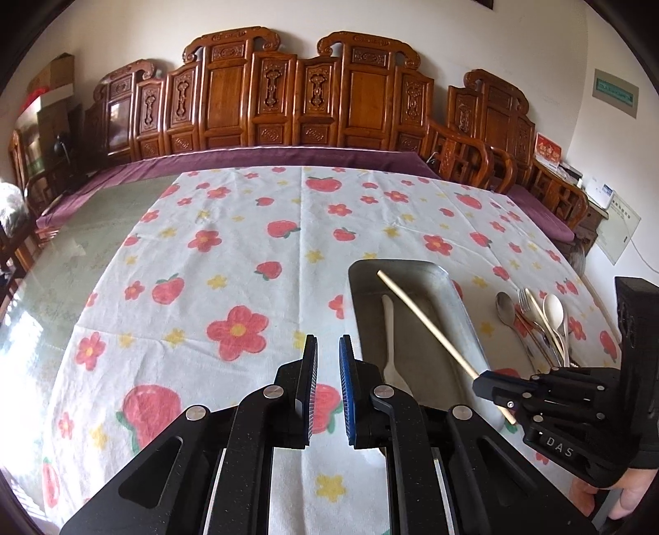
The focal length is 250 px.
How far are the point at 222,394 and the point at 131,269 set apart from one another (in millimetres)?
259

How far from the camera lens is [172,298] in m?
0.278

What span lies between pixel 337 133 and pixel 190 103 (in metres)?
0.790

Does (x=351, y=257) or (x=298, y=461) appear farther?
(x=351, y=257)

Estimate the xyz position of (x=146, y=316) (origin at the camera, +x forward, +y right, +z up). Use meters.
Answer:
(0.254, -0.228, -0.046)

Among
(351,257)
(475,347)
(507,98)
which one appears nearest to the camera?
(475,347)

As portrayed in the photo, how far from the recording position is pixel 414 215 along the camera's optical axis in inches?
18.55

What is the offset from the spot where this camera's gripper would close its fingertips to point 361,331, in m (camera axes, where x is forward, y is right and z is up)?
(0.141, 0.035, -0.021)

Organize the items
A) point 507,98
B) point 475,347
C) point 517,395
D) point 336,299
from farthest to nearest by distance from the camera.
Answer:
1. point 507,98
2. point 336,299
3. point 475,347
4. point 517,395

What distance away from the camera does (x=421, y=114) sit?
41.01 inches

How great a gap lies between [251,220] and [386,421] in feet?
1.297

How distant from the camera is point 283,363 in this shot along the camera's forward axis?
24.0cm

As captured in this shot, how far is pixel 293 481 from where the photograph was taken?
0.159 metres

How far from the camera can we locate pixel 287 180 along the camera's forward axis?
0.534 meters

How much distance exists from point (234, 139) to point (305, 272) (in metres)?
1.096

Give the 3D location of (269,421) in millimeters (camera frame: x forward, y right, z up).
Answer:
(68, -18, -44)

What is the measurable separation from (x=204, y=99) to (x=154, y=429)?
1371mm

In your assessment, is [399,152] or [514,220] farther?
[399,152]

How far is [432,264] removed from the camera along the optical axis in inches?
11.06

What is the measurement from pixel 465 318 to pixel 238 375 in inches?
9.26

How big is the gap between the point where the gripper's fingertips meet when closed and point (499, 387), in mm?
135

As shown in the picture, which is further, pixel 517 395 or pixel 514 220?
pixel 514 220

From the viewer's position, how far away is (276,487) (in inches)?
6.05

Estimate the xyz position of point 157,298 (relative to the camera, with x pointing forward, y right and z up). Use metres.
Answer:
(0.275, -0.225, -0.025)

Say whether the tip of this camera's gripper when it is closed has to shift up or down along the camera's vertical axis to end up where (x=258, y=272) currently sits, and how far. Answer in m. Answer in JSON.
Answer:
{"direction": "up", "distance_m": 0.045}

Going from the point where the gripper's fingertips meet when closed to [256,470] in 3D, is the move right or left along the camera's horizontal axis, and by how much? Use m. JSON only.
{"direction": "left", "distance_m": 0.017}

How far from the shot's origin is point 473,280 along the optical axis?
352mm
